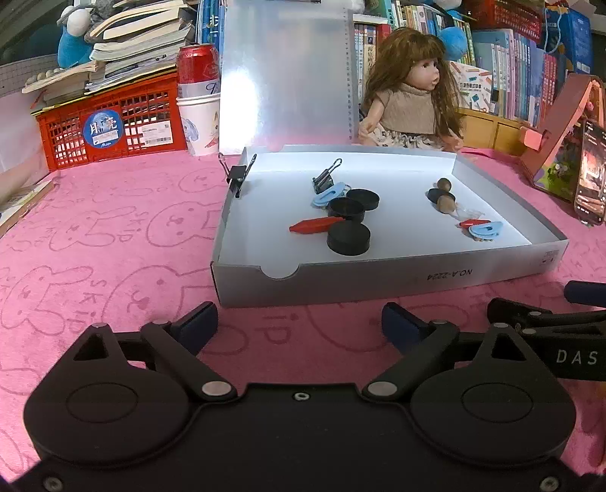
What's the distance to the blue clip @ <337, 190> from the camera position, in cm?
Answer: 26.9 cm
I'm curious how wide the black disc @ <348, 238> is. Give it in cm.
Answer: 3.2 cm
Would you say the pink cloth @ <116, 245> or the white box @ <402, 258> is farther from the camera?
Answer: the pink cloth
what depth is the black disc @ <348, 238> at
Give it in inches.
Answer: 8.3 in
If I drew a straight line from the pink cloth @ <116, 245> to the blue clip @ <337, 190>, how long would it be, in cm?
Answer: 21.5 cm
